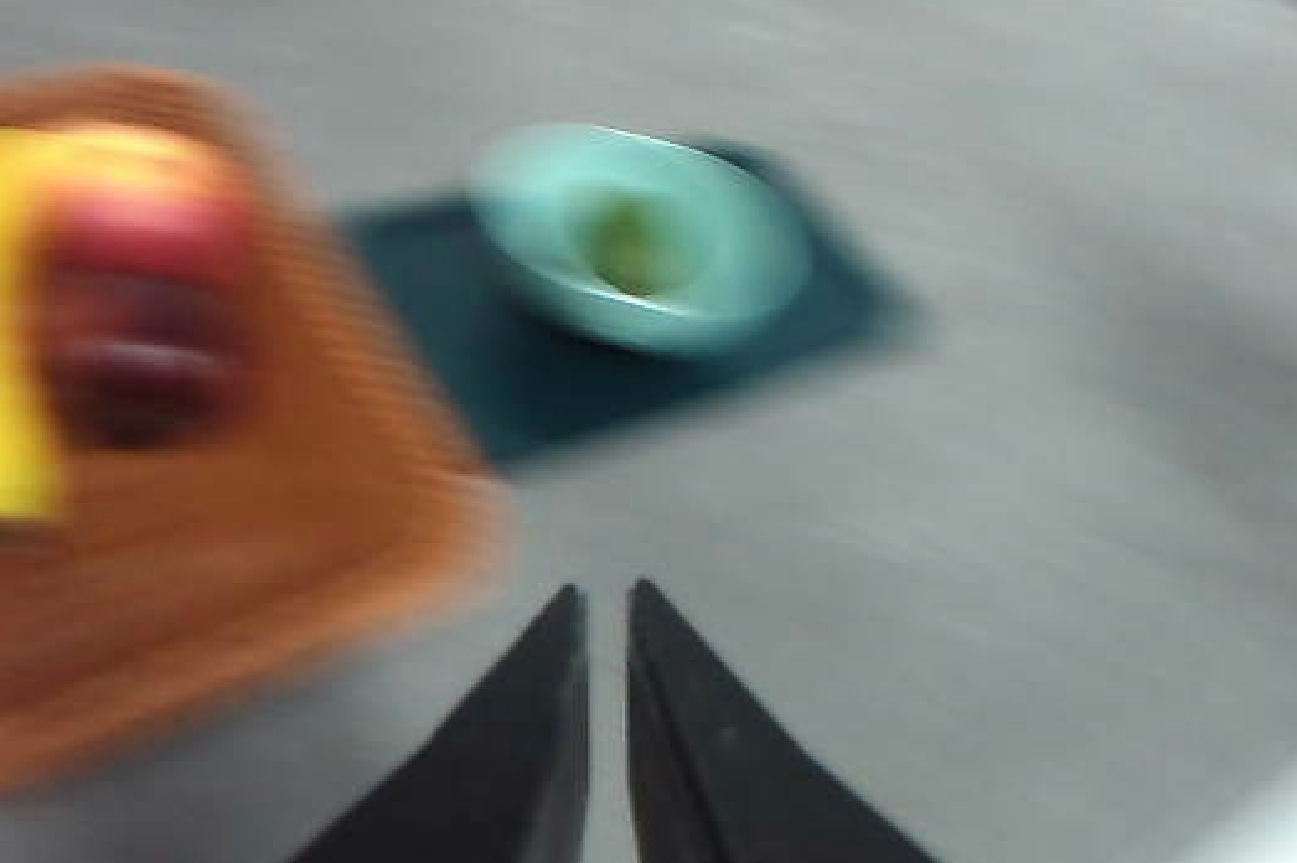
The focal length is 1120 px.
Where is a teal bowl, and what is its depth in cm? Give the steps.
Pixel: (720, 234)
Edge pixels: (471, 196), (799, 286)
Size in pixels = √((799 - 471)² + (286 - 196)²) = 340 px
True size ≈ 17.8 cm
Depth = focal length × true size / size in pixels = 1120 × 17.8 / 340 = 58.6 cm
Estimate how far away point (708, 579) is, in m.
0.452
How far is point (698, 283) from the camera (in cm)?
52.9
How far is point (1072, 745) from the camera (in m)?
0.430
